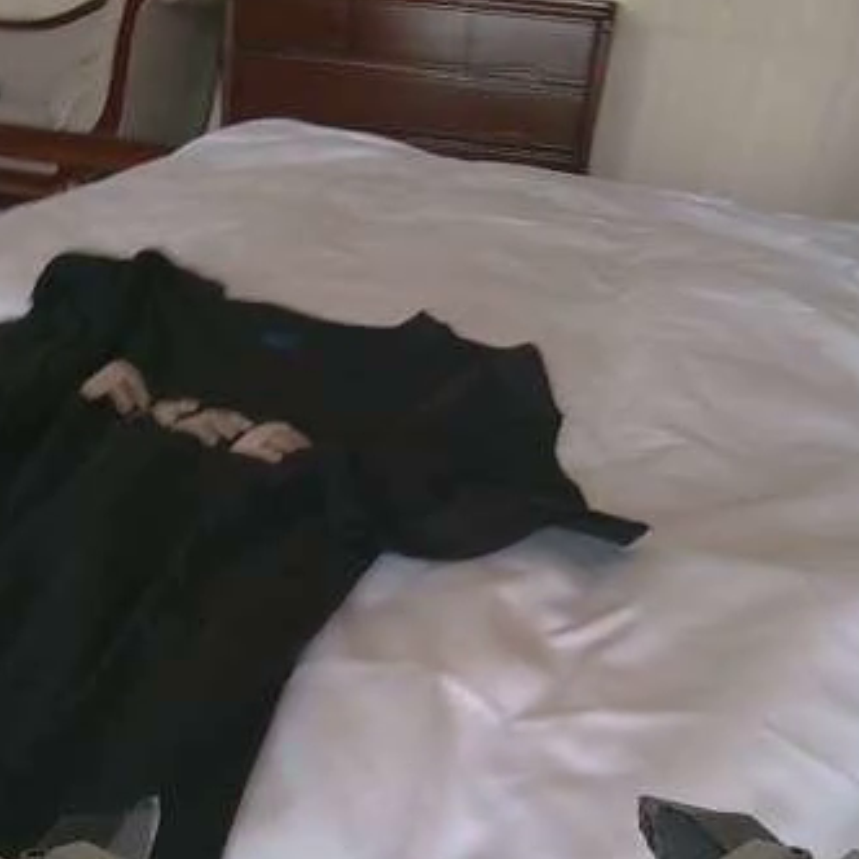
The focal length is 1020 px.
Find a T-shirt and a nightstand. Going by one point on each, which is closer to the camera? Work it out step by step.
T-shirt: pixel (29, 596), depth ≈ 42.9 cm
Nightstand: pixel (472, 71), depth ≈ 291.9 cm
Depths: 42.9 < 291.9
Closer to the camera: T-shirt
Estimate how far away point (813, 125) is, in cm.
317.6
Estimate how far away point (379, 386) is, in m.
0.685
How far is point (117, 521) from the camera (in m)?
0.479
